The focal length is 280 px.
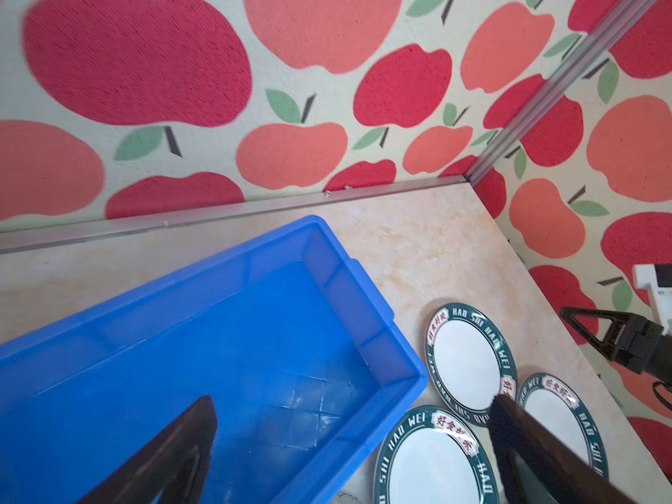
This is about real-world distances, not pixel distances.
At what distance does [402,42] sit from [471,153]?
405 millimetres

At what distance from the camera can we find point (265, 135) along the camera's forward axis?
0.412 m

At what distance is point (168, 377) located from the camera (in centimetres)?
32.7

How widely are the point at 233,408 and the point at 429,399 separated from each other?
27.4 centimetres

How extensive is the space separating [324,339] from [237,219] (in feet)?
0.732

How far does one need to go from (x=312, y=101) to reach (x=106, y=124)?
23.9 cm

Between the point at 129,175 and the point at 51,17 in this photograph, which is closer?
the point at 51,17

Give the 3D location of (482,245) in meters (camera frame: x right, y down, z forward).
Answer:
(0.334, -0.014, 0.621)

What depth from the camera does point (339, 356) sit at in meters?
0.401

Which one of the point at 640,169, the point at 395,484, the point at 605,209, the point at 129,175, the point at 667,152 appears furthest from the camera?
the point at 605,209

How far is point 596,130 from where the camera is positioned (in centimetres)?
52.7

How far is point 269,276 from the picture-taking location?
0.421 metres

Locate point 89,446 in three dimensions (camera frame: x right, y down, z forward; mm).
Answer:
(-232, 172, 286)

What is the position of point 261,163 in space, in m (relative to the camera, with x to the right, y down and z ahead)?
(-0.116, -0.131, 0.450)

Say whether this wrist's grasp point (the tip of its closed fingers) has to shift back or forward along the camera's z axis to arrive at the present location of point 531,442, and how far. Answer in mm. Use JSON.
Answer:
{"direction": "back", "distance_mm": 24}

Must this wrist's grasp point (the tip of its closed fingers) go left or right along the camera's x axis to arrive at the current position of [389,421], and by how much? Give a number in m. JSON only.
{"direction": "right", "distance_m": 0.051}

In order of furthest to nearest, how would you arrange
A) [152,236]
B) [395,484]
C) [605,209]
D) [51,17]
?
[605,209] → [152,236] → [395,484] → [51,17]

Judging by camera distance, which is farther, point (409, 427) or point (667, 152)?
point (667, 152)

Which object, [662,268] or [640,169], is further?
[640,169]

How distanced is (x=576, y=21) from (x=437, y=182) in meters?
0.363

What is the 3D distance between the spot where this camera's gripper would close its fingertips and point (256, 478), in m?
0.294

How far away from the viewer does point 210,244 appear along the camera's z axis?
16.67 inches

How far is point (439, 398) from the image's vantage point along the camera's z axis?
1.395ft

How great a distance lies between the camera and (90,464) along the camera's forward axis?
11.08 inches

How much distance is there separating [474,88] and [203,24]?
45.6 centimetres

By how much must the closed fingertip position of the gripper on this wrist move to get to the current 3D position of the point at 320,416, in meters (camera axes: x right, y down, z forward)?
(-0.024, 0.143, 0.264)

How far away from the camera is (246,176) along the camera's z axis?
45.9 centimetres
